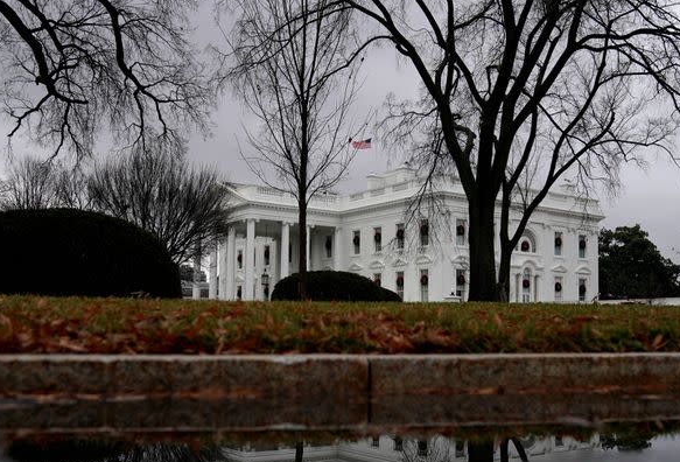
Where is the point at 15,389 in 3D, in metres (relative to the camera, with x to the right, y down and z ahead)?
(-1.80, 0.88, 3.92)

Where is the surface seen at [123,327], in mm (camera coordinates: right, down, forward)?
(-1584, 704, 5168)

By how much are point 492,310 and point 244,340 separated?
4.93m

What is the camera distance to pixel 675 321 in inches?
278

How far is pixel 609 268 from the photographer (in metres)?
79.4

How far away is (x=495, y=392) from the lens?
4592 mm

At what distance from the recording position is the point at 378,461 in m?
3.17

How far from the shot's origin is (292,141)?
17660 millimetres

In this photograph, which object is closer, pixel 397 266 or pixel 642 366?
pixel 642 366

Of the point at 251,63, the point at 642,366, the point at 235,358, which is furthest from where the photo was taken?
the point at 251,63

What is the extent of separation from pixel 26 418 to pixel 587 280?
224ft

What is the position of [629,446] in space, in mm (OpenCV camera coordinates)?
(1457, 1085, 3513)

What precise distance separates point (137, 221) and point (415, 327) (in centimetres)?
3339

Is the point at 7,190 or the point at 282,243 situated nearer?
the point at 7,190

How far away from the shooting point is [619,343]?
563 cm

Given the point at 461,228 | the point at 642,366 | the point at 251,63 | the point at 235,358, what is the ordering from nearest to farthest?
the point at 235,358, the point at 642,366, the point at 251,63, the point at 461,228

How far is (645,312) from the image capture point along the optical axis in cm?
935

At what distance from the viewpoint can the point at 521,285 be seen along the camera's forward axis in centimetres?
6224

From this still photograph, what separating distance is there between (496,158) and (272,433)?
15478 mm

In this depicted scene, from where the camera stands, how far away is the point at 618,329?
19.7 ft

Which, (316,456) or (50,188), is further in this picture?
(50,188)

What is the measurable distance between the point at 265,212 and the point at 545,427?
59073 mm

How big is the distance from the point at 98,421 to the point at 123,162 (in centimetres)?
3548
